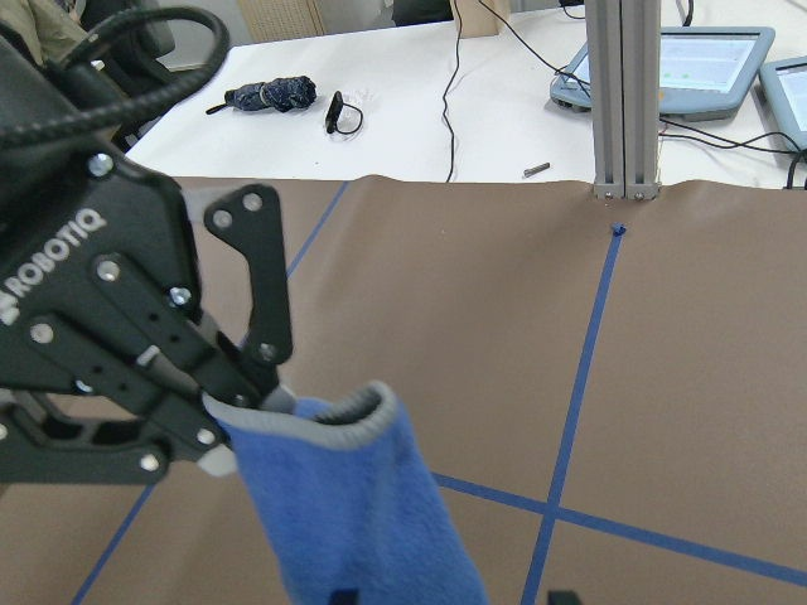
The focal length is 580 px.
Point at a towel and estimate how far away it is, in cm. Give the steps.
Pixel: (337, 478)
Endpoints: (267, 534), (424, 466)
Apparent span = √((424 − 267)² + (534 − 466)²) = 171 px
Physical span ≈ 5.1 cm
Distance = focal length × physical span / apparent span = 580 × 5.1 / 171 = 17.3 cm
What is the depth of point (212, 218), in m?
0.162
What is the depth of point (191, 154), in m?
1.321
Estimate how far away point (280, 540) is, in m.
0.174
